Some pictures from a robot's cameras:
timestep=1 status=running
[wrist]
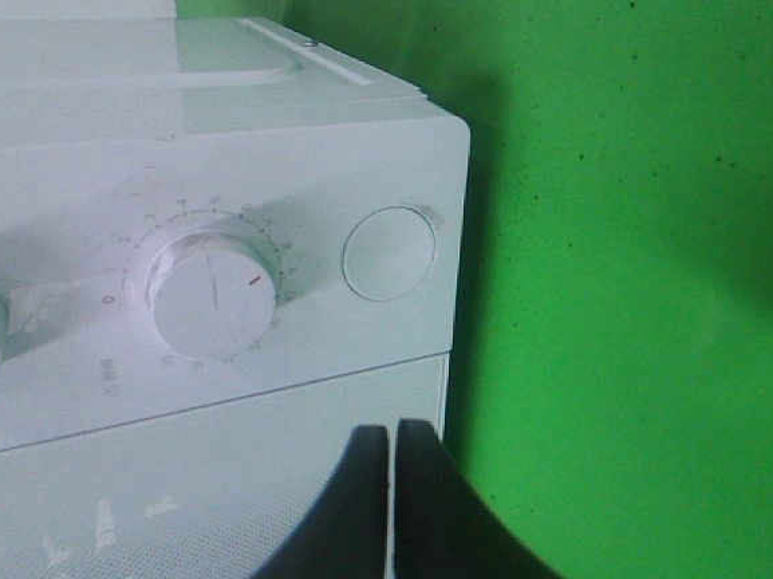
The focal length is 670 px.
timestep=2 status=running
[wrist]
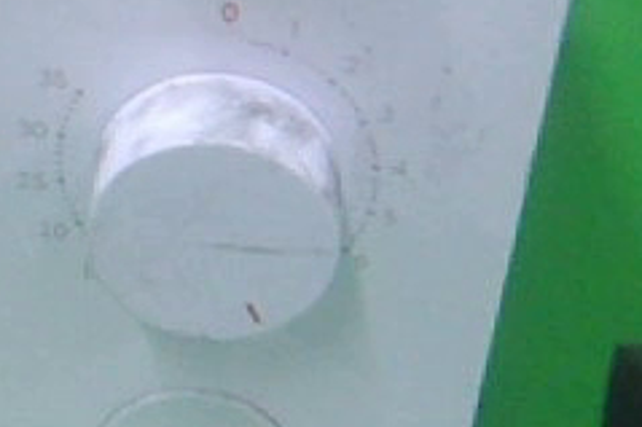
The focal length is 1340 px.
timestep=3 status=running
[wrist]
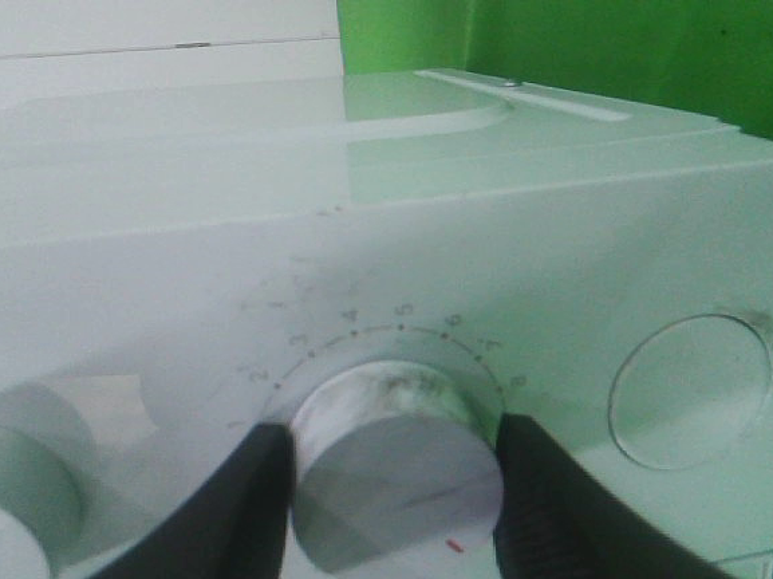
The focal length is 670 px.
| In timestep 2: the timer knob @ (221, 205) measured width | 3.5 centimeters |
